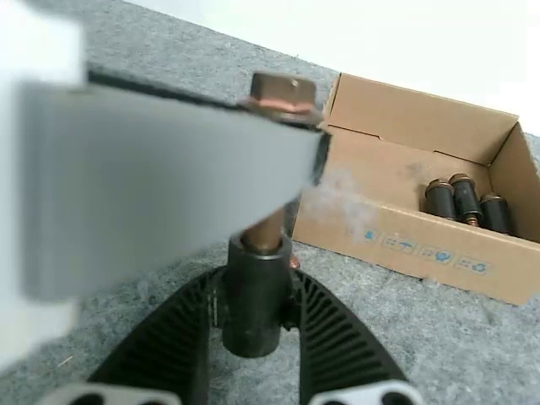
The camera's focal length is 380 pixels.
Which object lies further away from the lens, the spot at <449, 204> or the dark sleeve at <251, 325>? The spot at <449, 204>.
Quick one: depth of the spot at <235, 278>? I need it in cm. 11.0 cm.
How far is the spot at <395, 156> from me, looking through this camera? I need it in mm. 329 mm.
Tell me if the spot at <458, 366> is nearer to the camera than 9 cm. No.
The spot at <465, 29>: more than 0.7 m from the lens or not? No.
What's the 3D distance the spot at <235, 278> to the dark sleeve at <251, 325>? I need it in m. 0.016 m.
